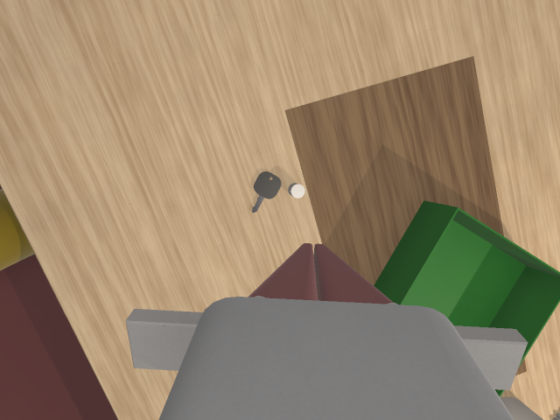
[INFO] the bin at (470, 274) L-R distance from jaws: right: 9 inches
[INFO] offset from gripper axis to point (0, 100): left: 12 inches, up: 2 inches
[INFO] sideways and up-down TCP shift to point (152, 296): left: 7 inches, down: 6 inches
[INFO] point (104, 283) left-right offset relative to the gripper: left: 8 inches
